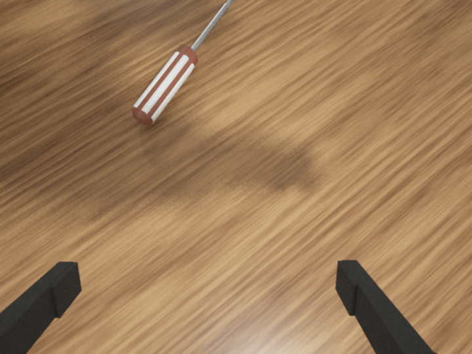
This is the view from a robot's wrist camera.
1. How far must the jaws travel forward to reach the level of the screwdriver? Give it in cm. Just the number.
13.8
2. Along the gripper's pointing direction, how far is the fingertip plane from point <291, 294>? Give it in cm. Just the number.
7.4
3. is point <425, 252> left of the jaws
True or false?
false
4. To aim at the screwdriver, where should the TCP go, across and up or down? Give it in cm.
left by 3.6 / up by 8.3
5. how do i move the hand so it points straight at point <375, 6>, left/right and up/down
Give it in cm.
right by 14.1 / up by 14.8
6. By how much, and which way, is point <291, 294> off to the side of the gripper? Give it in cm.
right by 4.9
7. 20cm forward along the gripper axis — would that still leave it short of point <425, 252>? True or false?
false
